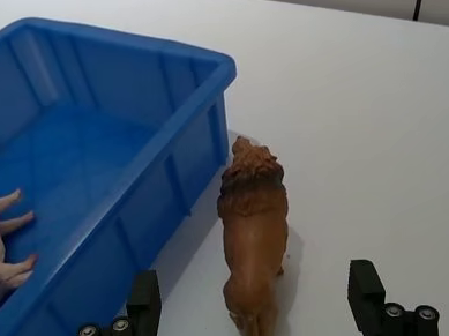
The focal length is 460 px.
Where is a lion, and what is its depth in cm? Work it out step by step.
Pixel: (254, 201)
Edge pixels: (225, 255), (283, 255)
Apparent size = 283 - 225 = 58 px
Physical size: about 2.7 cm
Depth = focal length * physical size / apparent size = 460 * 2.7 / 58 = 21.4 cm
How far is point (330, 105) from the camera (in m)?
0.35
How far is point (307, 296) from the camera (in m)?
0.24
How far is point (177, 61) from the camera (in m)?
0.28
